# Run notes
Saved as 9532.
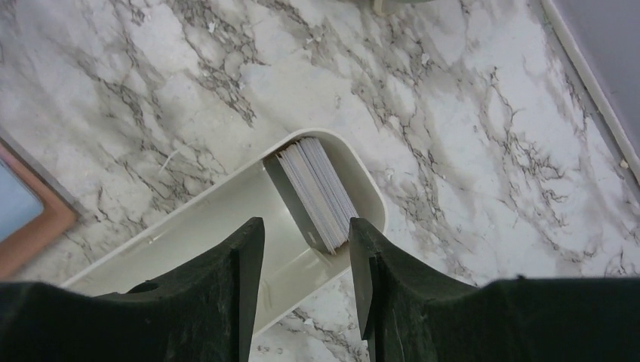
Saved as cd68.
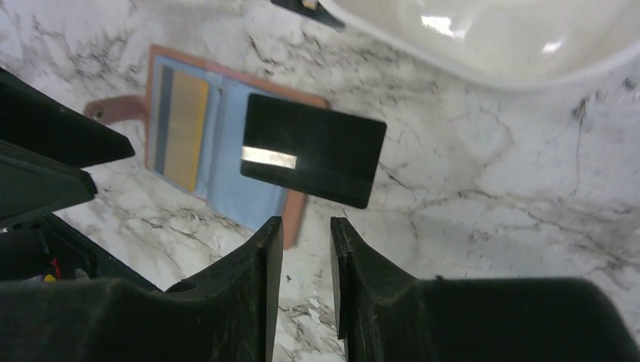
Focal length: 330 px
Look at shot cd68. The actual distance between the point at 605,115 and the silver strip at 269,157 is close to 0.169 m.
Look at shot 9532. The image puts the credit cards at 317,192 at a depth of 0.245 m.
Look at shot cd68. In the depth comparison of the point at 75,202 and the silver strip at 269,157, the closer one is the point at 75,202.
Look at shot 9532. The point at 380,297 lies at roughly 0.086 m from the camera.
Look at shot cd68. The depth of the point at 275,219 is 0.141 m.
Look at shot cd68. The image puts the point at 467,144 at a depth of 0.163 m.
